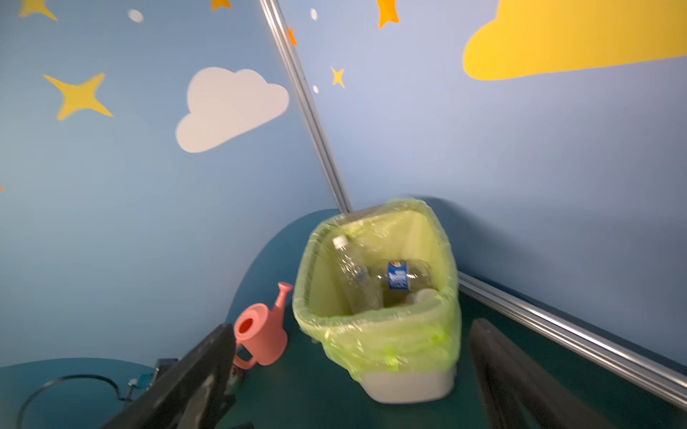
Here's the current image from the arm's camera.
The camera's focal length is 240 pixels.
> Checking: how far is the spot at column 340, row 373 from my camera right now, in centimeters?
56.9 cm
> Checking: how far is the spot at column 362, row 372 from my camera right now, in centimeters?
33.7 cm
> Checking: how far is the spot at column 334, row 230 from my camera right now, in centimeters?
51.9 cm
